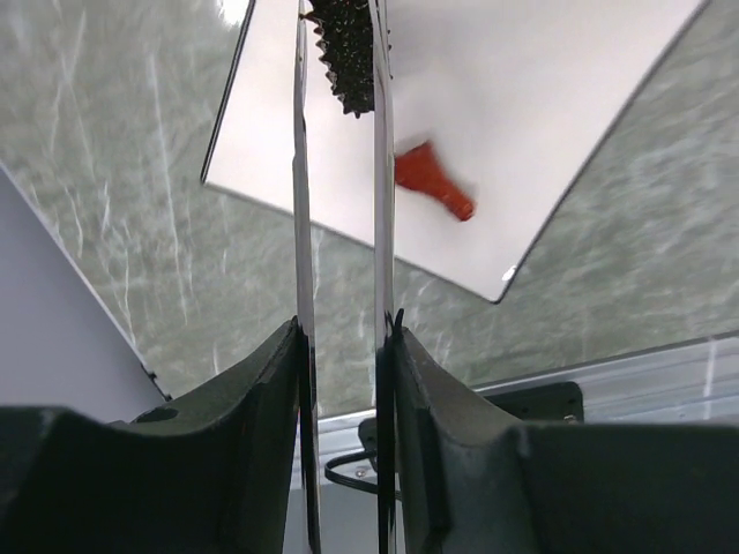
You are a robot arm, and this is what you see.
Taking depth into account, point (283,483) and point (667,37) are 0.283 m apart.
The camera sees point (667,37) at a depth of 0.237 m.
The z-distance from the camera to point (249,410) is 0.083 m.
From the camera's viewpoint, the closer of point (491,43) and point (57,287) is point (491,43).
